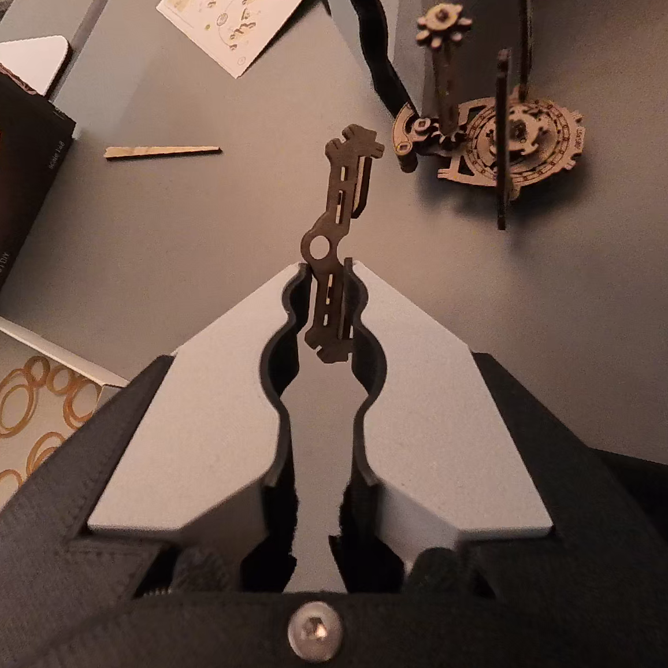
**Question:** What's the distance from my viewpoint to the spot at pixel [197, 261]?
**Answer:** 0.262 m.

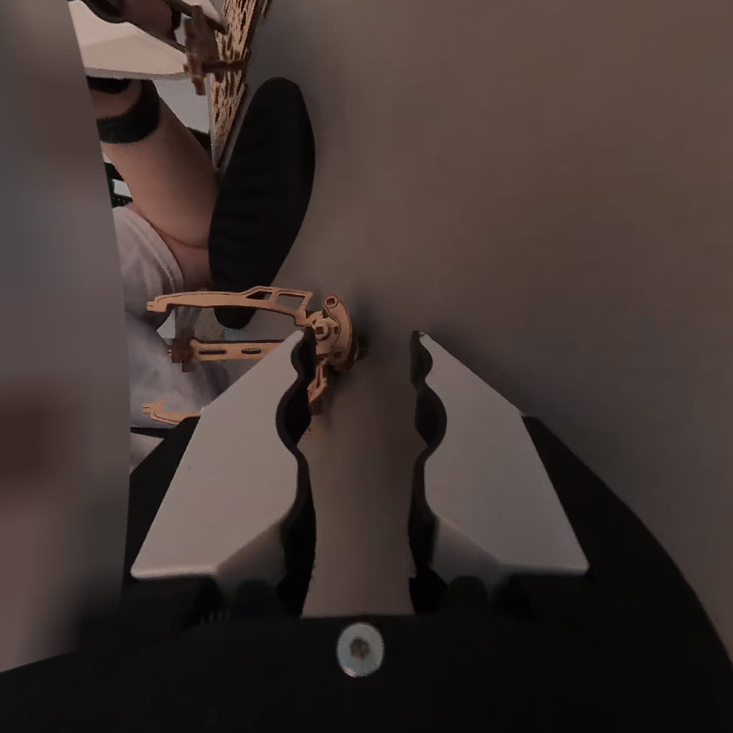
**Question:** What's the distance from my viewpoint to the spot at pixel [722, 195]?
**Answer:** 0.084 m.

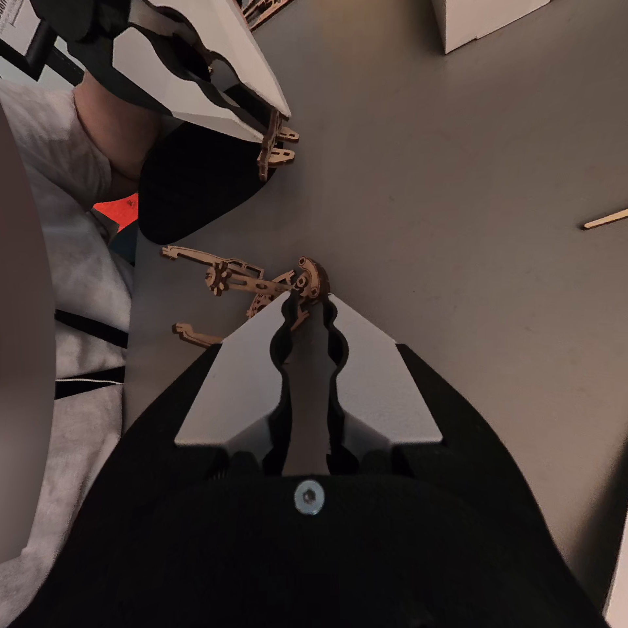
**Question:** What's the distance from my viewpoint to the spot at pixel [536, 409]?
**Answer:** 0.125 m.

